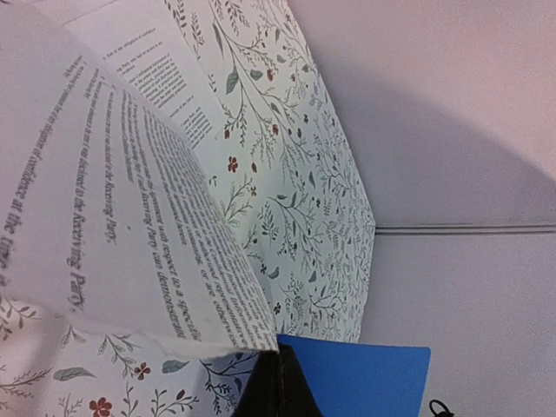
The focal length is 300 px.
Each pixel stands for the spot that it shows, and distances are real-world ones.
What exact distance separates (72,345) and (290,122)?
37.3 centimetres

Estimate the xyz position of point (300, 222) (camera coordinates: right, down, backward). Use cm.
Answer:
(3.6, 2.7, -43.5)

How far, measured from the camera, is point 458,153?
613 millimetres

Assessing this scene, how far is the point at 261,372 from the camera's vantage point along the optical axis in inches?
2.92

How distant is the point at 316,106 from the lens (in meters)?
0.509

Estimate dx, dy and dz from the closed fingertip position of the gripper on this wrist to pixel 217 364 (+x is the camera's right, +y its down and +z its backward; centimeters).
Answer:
(-5.9, 10.8, -17.3)

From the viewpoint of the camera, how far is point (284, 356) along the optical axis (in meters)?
0.083

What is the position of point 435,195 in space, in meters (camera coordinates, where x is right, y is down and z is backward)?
(0.462, -0.027, -0.771)

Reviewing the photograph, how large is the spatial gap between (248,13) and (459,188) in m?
0.701

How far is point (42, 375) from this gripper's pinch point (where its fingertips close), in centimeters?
15.4

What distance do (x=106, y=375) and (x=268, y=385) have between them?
0.166 m

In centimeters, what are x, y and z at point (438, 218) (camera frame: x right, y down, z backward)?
(53.2, 4.6, -87.1)

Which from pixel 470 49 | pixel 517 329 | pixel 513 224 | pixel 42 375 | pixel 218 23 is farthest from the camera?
pixel 513 224

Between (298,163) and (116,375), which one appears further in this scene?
(298,163)

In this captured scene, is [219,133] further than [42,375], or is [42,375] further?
[219,133]

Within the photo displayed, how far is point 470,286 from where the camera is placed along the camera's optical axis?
30.46 inches

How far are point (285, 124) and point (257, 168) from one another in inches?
3.84

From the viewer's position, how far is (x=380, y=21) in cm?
41.1

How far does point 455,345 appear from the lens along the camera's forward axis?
0.702 meters

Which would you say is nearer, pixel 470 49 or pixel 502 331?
pixel 470 49

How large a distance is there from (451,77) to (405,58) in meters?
0.100

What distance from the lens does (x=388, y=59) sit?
47.2cm

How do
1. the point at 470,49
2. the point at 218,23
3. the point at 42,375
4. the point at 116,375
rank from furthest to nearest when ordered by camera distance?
1. the point at 470,49
2. the point at 218,23
3. the point at 116,375
4. the point at 42,375

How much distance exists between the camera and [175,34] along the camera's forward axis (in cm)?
22.1

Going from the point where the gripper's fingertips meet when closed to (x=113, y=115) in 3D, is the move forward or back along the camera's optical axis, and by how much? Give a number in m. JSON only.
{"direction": "forward", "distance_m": 0.059}

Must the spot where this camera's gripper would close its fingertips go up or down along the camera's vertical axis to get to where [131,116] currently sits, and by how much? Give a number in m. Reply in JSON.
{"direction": "up", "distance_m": 0.109}

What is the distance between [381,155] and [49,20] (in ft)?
2.313
